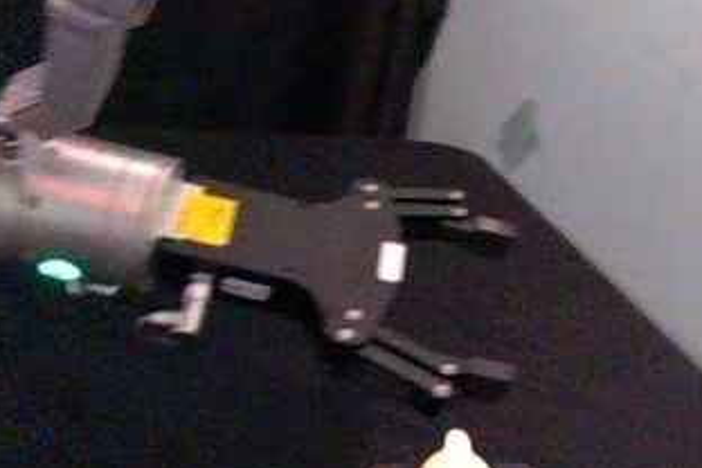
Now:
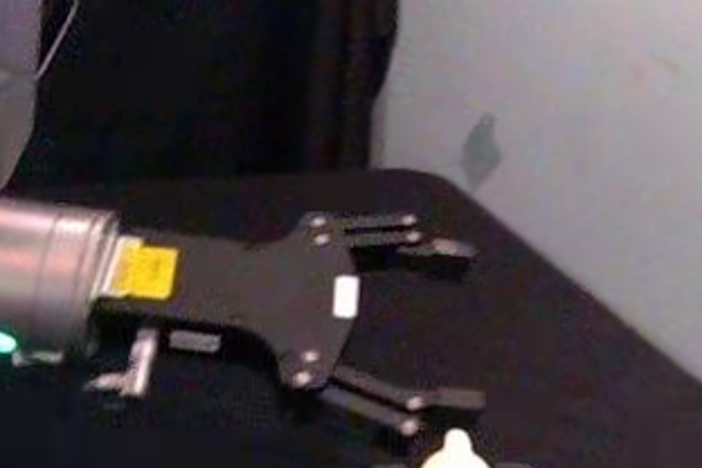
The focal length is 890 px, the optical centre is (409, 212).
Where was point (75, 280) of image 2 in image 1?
[140, 219]
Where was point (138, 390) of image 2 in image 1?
[190, 329]
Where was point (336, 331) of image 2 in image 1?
[379, 294]
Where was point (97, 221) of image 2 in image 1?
[166, 167]
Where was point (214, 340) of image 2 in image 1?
[265, 290]
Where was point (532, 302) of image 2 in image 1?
[557, 289]
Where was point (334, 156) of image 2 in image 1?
[373, 122]
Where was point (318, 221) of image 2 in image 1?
[370, 187]
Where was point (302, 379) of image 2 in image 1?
[344, 335]
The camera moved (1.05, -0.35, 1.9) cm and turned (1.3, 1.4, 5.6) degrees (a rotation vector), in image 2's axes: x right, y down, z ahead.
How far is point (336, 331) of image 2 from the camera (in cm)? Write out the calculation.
Match in image 1: (379, 294)
Lens distortion: small
Corrected for the turn = (379, 294) rotated by (-1.3, -1.4, -5.6) degrees = (366, 318)
Disparity in x = 366 - 336 = 30 px
Pixels from centre = 366 - 409 = -43 px
Depth = (focal length * move right - pixels from centre * move ahead) / disparity = (890 * 1.05 - (-43) * 1.9) / 30 = (934.5 - (-81.7)) / 30 = 1016.2 / 30 = 33.9 cm
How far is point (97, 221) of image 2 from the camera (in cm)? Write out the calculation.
Match in image 1: (166, 167)
Lens distortion: small
Corrected for the turn = (166, 167) rotated by (-1.3, -1.4, -5.6) degrees = (140, 212)
Disparity in x = 140 - 97 = 43 px
Pixels from centre = 140 - 409 = -269 px
Depth = (focal length * move right - pixels from centre * move ahead) / disparity = (890 * 1.05 - (-269) * 1.9) / 43 = (934.5 - (-511.1)) / 43 = 1445.6 / 43 = 33.6 cm
